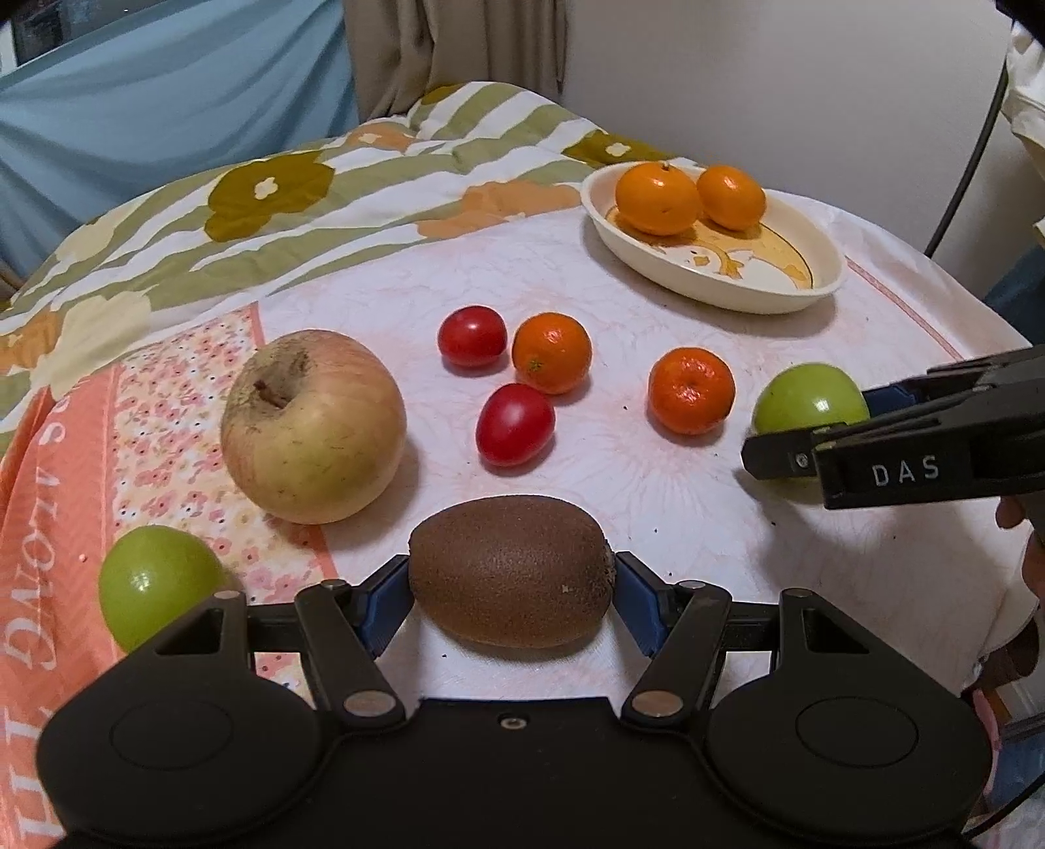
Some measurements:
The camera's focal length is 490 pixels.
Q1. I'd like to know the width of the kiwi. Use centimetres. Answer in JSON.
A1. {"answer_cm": 6}

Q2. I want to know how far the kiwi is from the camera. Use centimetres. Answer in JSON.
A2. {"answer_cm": 13}

